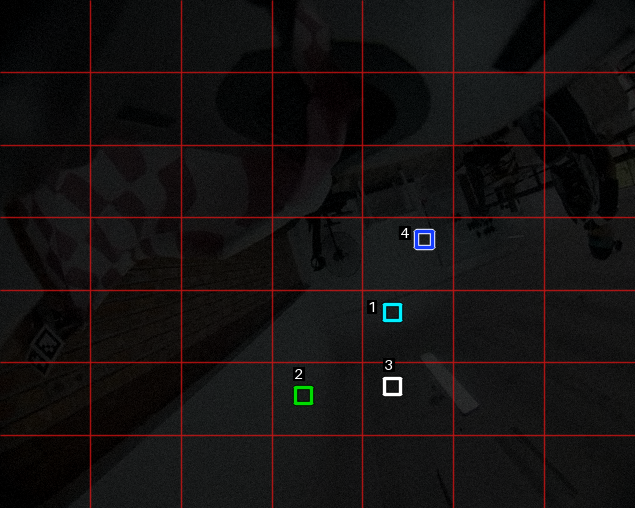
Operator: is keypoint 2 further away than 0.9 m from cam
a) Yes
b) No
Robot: a) Yes
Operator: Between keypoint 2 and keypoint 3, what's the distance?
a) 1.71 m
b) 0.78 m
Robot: a) 1.71 m
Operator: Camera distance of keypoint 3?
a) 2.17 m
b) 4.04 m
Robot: a) 2.17 m
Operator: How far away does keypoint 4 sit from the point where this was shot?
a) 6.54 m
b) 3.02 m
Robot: b) 3.02 m
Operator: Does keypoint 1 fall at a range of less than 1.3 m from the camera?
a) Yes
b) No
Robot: b) No
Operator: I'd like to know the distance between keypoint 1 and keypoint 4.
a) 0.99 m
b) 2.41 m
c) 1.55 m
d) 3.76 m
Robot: c) 1.55 m
